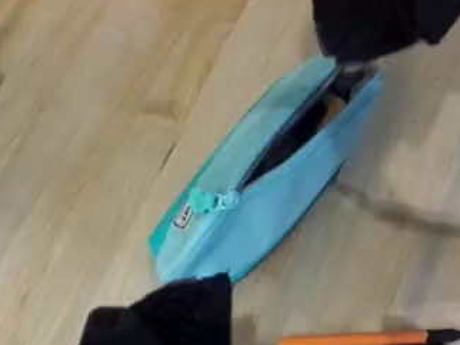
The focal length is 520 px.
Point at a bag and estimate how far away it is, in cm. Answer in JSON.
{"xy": [263, 176], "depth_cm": 35.7}
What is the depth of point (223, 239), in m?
0.368
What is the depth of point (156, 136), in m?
0.475
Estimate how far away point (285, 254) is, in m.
0.435
